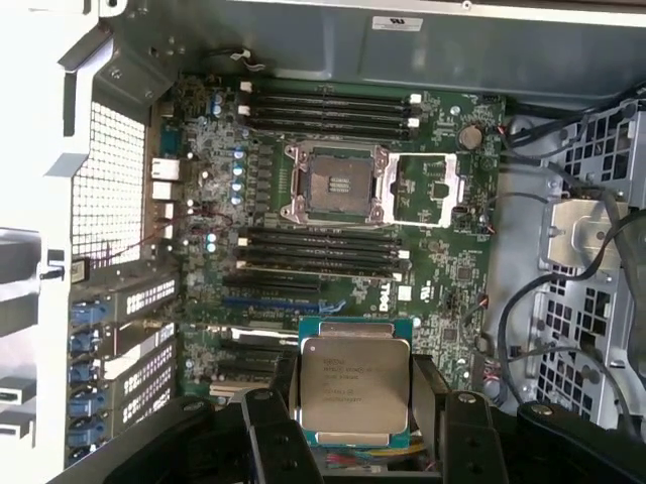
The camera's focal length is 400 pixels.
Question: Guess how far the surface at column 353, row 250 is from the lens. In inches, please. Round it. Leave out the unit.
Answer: 14

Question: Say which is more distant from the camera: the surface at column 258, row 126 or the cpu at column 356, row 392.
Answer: surface at column 258, row 126

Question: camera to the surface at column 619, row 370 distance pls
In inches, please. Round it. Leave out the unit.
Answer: 11

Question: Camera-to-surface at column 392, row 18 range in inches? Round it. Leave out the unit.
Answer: 9

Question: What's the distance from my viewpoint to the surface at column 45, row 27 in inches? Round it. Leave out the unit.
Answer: 8

